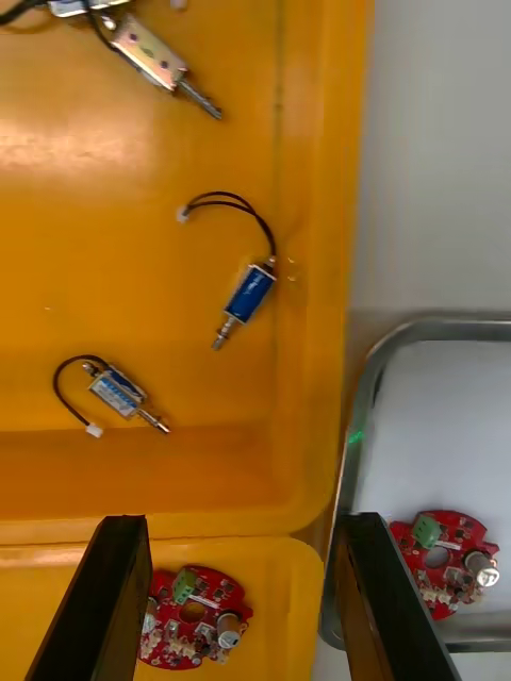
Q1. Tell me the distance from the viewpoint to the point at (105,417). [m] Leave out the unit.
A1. 0.248

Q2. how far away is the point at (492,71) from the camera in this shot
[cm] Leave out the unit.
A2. 19.6

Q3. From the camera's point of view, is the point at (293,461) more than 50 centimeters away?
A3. No.

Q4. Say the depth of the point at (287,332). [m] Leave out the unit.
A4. 0.216

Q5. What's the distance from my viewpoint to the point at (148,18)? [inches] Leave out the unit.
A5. 7.1

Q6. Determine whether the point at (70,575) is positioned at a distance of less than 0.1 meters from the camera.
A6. No.

